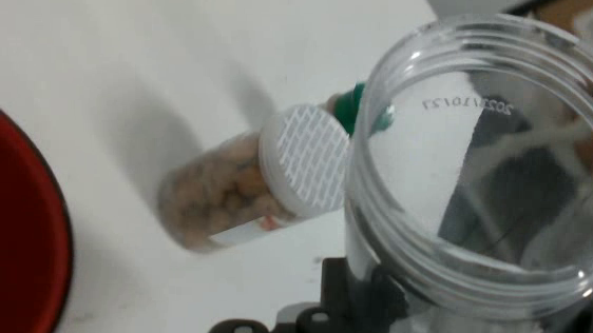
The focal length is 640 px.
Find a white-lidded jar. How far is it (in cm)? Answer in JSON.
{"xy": [272, 178], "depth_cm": 34.7}
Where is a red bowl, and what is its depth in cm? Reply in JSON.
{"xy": [36, 237], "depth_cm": 30.8}
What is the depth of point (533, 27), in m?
0.16
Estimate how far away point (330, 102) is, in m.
0.46
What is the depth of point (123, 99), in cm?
42.0
